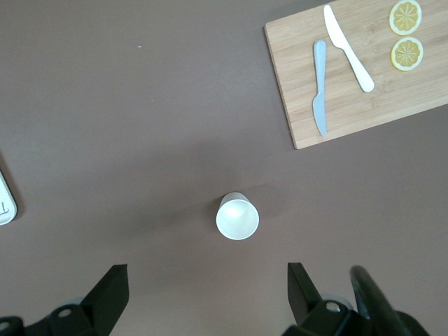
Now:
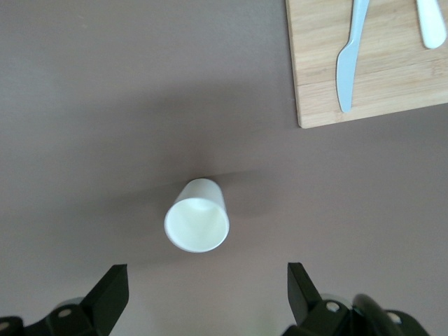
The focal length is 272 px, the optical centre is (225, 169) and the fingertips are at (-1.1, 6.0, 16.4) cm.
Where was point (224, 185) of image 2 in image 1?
[249, 195]
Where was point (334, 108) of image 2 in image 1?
[316, 133]
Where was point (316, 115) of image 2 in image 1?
[305, 139]
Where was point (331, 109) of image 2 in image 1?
[314, 134]
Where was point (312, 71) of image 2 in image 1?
[298, 112]
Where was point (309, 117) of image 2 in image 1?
[300, 141]
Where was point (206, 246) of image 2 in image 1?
[245, 235]
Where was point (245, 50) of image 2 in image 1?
[254, 104]
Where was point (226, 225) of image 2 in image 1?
[257, 217]
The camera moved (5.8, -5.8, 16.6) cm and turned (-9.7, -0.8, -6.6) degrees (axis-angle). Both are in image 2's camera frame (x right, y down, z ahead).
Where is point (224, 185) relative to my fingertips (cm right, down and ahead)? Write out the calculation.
In image 1: (249, 195)
Lens distortion: small
Without the rotation = (249, 195) rotated by (9.7, 0.8, 6.6) degrees = (252, 152)
Disparity in y = 152 - 185 = -33 px
Pixels from centre = 152 - 169 = -17 px
Depth = (focal length * move down - pixels from centre * move ahead) / disparity = (272 * (-5.8) - (-17) * 16.6) / (-33) = (-1577.6 - (-282.2)) / (-33) = -1295.4 / (-33) = 39.3 cm
Right of the camera = (x - centre x) * depth / focal length = (224 - 225) * 39.3 / 272 = -0.1 cm
Down from the camera = (y - centre y) * depth / focal length = (185 - 169) * 39.3 / 272 = 2.3 cm
Offset = (right, down, depth) - fingertips = (-0.1, 2.3, 39.3) - (-1.1, 6.0, 16.4) = (1.0, -3.7, 22.9) cm
Between the fingers? no
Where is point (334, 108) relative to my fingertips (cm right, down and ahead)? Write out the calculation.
In image 1: (316, 133)
Lens distortion: small, but the point shifts too little to triangulate reliably
Depth: about 34.0 cm
Right of the camera = (x - centre x) * depth / focal length = (334 - 225) * 34.0 / 272 = 13.6 cm
Down from the camera = (y - centre y) * depth / focal length = (108 - 169) * 34.0 / 272 = -7.6 cm
Offset = (right, down, depth) - fingertips = (13.6, -7.6, 34.0) - (-1.1, 6.0, 16.4) = (14.7, -13.6, 17.6) cm
Between the fingers? no
